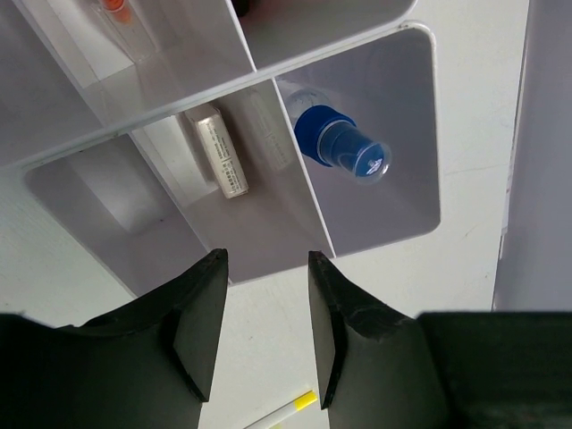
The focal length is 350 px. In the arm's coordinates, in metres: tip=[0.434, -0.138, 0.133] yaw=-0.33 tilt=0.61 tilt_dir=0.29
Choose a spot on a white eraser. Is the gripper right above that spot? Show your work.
White eraser: at (219, 165)
Where the gripper would land: (189, 167)
Offset right in the image ≈ 0.011 m
Offset up in the image ≈ 0.009 m
Image right, in the arm's axes = (cos(yaw), sin(yaw)) = (cos(-0.33), sin(-0.33)) = (0.946, -0.324)
Image up, in the arm's axes = (-sin(yaw), cos(yaw)) = (0.324, 0.946)
Move = offset right × image right + offset up × image up = 0.011 × (0.946, -0.324) + 0.009 × (0.324, 0.946) = (0.013, 0.005) m
Target = tip + move = (0.434, -0.138) + (0.013, 0.005) = (0.447, -0.133) m
Length of the move = √(0.013² + 0.005²) = 0.014 m
Lined up (within 0.02 m)? 0.014 < 0.02, so yes
